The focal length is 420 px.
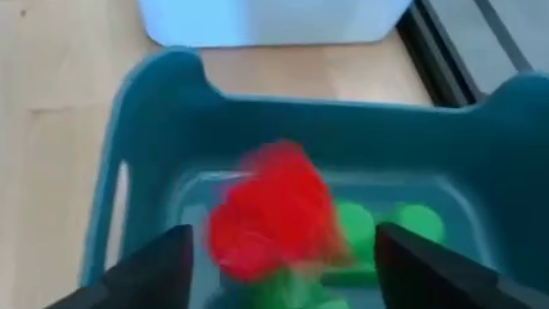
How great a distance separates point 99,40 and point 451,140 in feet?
0.723

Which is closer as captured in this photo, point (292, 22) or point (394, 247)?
point (394, 247)

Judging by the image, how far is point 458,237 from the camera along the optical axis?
8.98 inches

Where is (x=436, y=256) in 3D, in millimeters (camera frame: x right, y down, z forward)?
(33, 21, 87)

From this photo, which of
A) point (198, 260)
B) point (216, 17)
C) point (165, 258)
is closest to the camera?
point (165, 258)

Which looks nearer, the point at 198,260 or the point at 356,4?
the point at 198,260

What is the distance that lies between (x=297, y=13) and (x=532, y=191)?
162mm

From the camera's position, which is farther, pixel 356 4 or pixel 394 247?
pixel 356 4

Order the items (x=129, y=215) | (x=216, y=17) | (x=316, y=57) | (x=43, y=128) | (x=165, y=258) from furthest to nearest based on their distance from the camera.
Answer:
(x=316, y=57), (x=216, y=17), (x=43, y=128), (x=129, y=215), (x=165, y=258)

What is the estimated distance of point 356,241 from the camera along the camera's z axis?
182 mm

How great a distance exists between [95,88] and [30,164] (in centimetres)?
6.1

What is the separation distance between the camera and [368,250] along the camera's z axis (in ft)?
0.611

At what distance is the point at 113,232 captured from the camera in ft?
0.661

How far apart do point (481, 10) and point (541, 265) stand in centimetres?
194.7

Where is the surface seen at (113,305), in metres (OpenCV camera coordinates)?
(-0.025, 0.024, 0.063)

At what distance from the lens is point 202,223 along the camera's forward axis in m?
0.211

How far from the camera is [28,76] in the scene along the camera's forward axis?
0.244 metres

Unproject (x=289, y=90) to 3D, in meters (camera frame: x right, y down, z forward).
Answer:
(0.009, -0.041, 0.273)

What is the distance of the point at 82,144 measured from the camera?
0.743 ft

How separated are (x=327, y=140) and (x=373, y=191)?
4.1 centimetres

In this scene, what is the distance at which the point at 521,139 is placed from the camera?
206 mm

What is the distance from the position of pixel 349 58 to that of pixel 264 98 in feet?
0.389

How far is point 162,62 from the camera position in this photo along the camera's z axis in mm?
169
